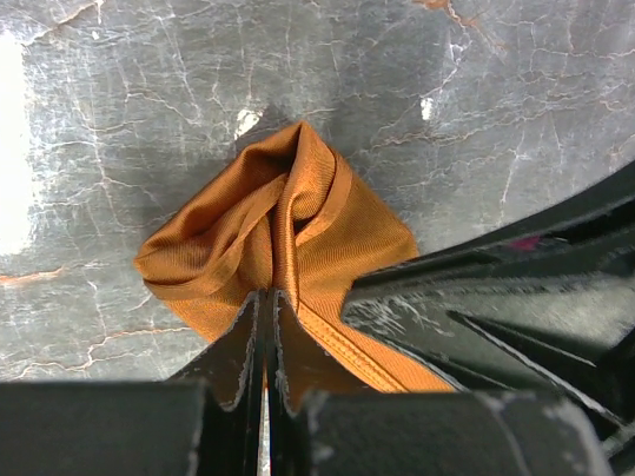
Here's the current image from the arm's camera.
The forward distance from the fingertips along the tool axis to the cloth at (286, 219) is 0.020 meters.
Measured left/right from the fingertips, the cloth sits 0.007 meters to the right.
